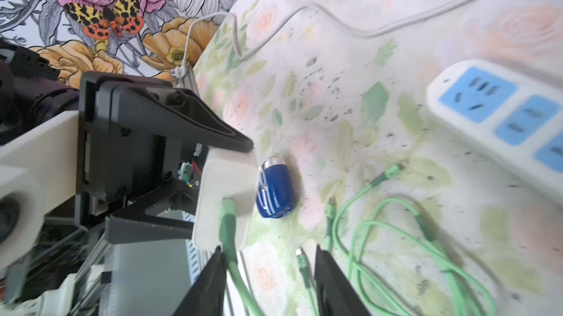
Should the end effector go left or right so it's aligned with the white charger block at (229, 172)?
left

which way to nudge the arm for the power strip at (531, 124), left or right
right

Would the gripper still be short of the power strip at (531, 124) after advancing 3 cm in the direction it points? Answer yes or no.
yes

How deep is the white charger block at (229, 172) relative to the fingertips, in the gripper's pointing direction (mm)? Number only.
40

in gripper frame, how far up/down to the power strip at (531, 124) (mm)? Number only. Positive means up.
25

